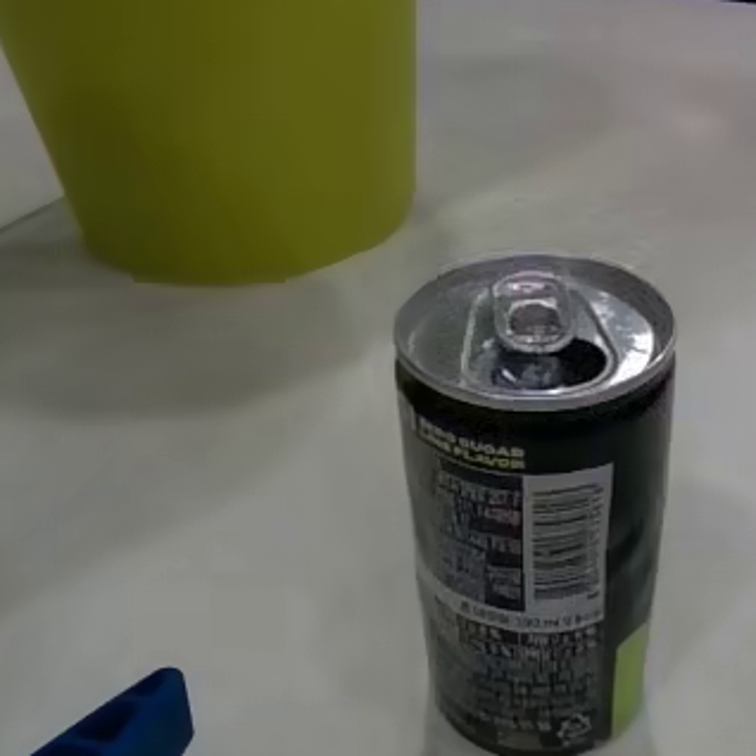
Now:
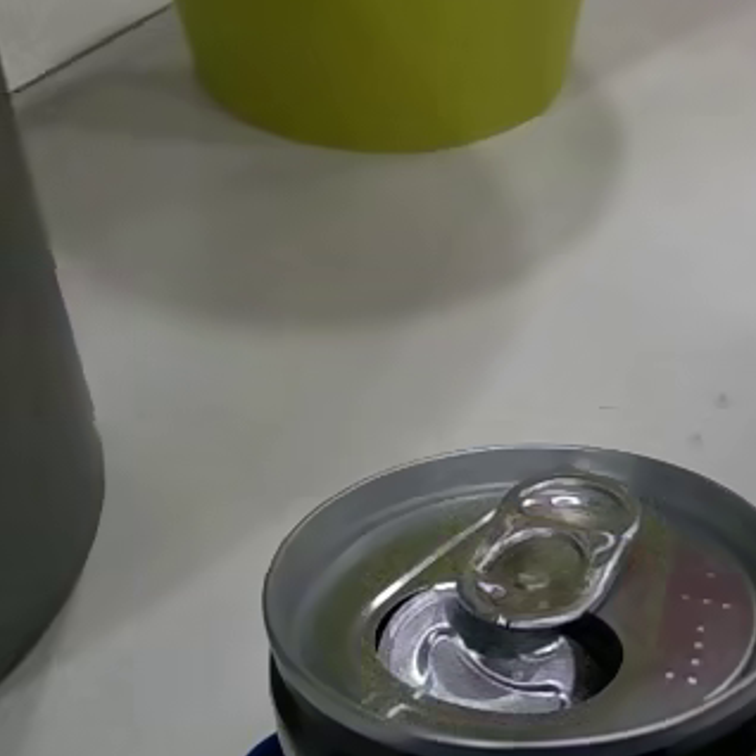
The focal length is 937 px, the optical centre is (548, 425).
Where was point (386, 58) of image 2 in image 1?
[231, 199]
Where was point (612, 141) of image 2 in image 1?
[449, 253]
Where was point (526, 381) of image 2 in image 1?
[353, 438]
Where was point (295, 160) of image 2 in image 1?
[166, 297]
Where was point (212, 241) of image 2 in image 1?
[85, 364]
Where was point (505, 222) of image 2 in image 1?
[347, 322]
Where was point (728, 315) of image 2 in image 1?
hidden
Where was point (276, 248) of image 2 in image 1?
[141, 363]
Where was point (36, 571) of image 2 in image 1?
out of view
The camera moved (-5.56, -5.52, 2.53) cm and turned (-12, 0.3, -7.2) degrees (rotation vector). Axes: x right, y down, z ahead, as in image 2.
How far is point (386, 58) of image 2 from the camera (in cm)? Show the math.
Same point in image 1: (231, 199)
Lens distortion: small
Without the rotation = (231, 199) rotated by (12, -0.3, 7.2) degrees = (246, -66)
Shift in x = 246 - 386 = -140 px
Pixels from centre = 246 - 548 = -302 px
Depth = (focal length * move right - pixels from centre * move ahead) / shift = (937 * (-5.56) - (-302) * 2.53) / (-140) = (-5209.72 - (-764.06)) / (-140) = -4445.66 / (-140) = 31.8 cm
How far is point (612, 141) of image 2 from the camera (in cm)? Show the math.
Same point in image 1: (449, 253)
Lens distortion: small
Without the rotation = (449, 253) rotated by (12, -0.3, 7.2) degrees = (474, 27)
Shift in x = 474 - 612 = -138 px
Pixels from centre = 474 - 548 = -74 px
Depth = (focal length * move right - pixels from centre * move ahead) / shift = (937 * (-5.56) - (-74) * 2.53) / (-138) = (-5209.72 - (-187.22)) / (-138) = -5022.5 / (-138) = 36.4 cm
